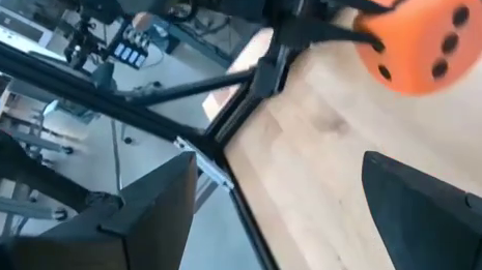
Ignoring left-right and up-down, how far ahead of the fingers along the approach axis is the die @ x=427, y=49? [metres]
About 0.182 metres
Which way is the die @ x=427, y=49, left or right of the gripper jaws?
Right
